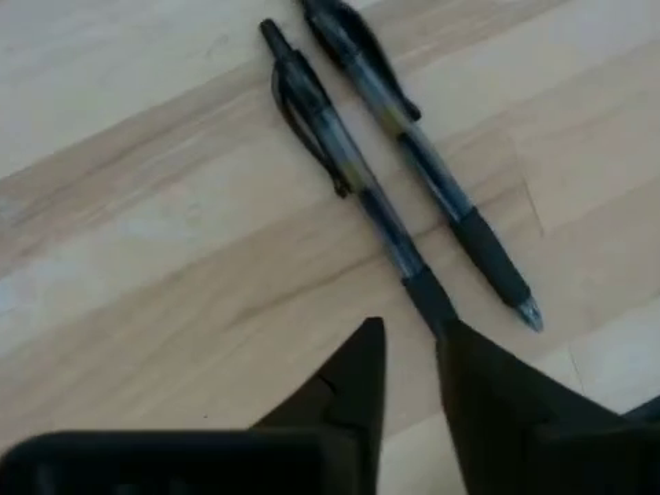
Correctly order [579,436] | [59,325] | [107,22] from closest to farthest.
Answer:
[579,436], [107,22], [59,325]

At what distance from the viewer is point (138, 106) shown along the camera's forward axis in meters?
0.144

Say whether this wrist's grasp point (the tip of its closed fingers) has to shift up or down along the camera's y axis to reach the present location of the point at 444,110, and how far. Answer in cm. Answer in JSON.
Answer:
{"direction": "up", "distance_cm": 6.7}

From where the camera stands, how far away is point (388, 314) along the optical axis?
165 millimetres

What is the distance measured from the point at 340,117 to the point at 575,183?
9.0 centimetres

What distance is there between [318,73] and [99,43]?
0.066 meters

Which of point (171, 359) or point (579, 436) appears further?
point (171, 359)

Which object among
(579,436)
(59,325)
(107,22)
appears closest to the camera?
(579,436)

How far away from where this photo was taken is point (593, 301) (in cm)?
16.9

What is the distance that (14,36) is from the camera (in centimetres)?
13.8

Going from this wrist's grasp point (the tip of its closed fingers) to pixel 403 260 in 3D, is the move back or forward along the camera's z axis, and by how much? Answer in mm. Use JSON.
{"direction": "forward", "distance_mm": 43}

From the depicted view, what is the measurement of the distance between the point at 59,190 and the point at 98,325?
47mm

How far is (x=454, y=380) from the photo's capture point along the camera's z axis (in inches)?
3.42

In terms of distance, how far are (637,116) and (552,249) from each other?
0.186ft

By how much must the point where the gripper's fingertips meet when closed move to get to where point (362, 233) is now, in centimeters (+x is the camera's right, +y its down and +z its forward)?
(-0.7, -2.6, 4.9)

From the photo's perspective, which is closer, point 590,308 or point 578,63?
point 578,63

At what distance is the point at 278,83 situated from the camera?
141mm

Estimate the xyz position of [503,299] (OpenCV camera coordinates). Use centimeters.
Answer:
(6.5, 1.9, 16.0)

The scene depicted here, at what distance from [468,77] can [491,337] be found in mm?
97

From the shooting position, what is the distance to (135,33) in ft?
0.457

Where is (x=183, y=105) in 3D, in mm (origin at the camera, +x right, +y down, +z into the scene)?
(-46, -45, 144)

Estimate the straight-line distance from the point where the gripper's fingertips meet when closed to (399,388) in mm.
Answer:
73

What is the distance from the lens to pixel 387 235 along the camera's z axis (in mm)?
150

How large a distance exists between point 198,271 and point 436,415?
108 millimetres

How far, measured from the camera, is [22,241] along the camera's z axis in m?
0.151

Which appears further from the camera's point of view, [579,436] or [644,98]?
[644,98]

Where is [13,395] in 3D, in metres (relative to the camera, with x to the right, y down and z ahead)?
(-0.110, 0.052, 0.163)
